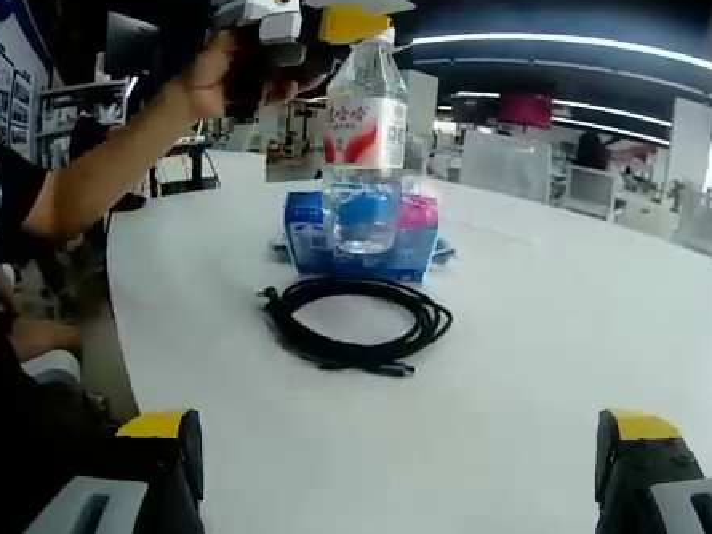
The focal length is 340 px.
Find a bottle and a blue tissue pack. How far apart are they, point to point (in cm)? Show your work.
Bottle: pixel (367, 91), depth ≈ 21.3 cm
Blue tissue pack: pixel (405, 263), depth ≈ 32.1 cm
Offset across the image ≈ 12.2 cm
Depth offset = 32.1 - 21.3 = 10.8 cm
Total distance = √(offset across the image² + depth offset²) = √(12.2² + 10.8²) = 16.3 cm
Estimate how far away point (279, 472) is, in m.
0.134
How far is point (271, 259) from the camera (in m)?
0.383
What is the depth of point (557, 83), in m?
3.816
